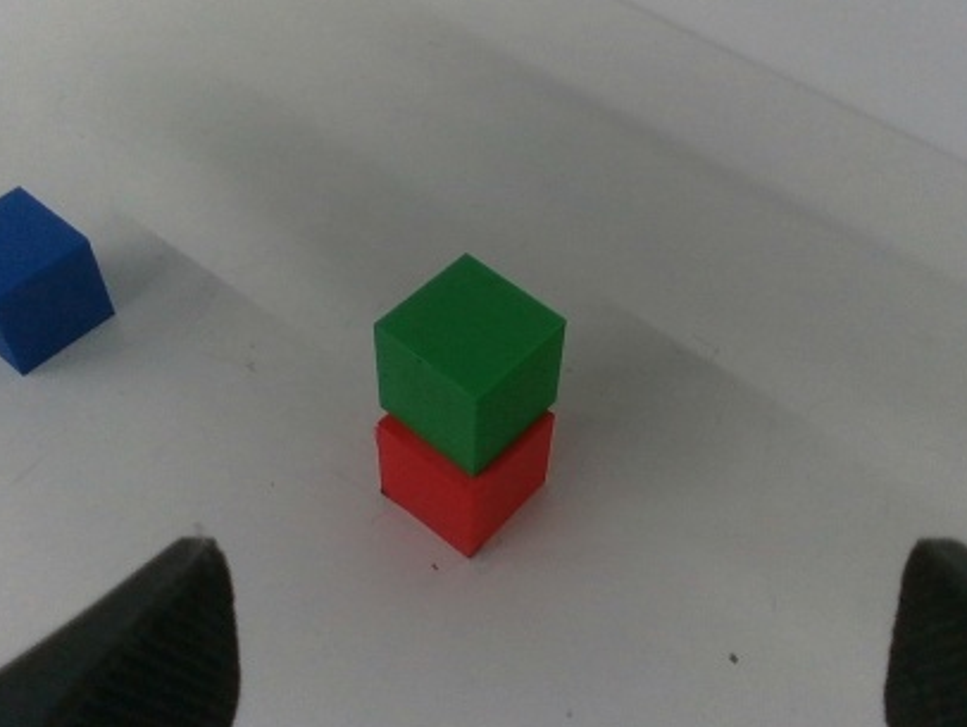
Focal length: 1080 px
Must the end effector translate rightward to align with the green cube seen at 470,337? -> No
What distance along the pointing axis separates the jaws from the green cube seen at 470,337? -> 24.7 cm
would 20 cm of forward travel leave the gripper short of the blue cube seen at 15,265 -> Yes
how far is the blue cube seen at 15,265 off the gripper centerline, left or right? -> Left: 21.4 cm
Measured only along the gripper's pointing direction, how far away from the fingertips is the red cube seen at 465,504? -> 25.9 cm
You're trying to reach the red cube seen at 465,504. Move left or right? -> Left
